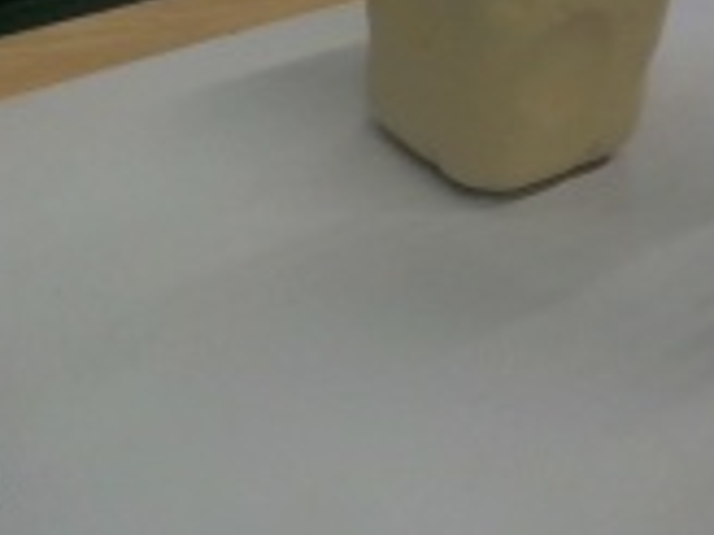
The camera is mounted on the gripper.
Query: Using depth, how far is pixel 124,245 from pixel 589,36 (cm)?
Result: 16.2 cm
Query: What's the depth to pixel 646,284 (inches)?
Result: 11.7 in
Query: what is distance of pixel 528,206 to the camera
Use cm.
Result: 32.9 cm
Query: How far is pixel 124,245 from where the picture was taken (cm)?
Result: 30.5 cm
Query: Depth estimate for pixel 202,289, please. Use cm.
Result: 28.9 cm
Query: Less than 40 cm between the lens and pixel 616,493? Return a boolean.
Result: true
